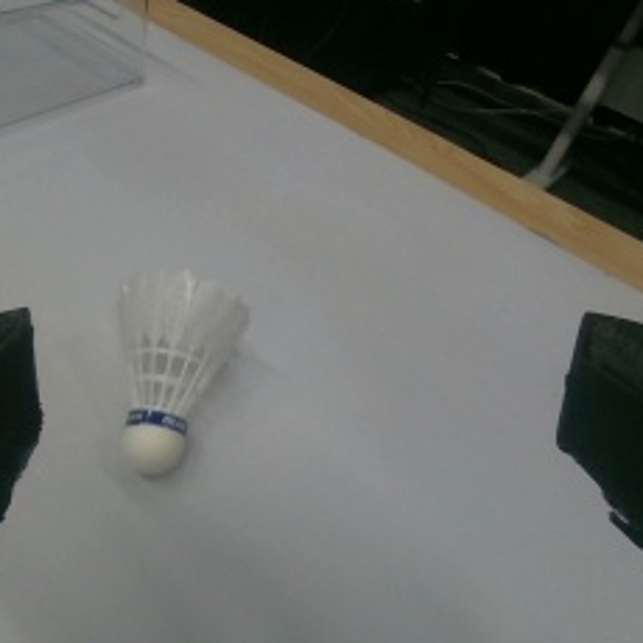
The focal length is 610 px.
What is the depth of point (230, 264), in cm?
35.1
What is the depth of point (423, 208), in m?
0.418
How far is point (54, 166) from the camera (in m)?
0.391
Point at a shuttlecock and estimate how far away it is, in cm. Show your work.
Location: (185, 317)
Endpoints: (184, 272), (184, 451)
Size in pixels = 451 - 272 = 179 px
True size ≈ 7.4 cm
Depth = focal length × true size / size in pixels = 610 × 7.4 / 179 = 25.2 cm
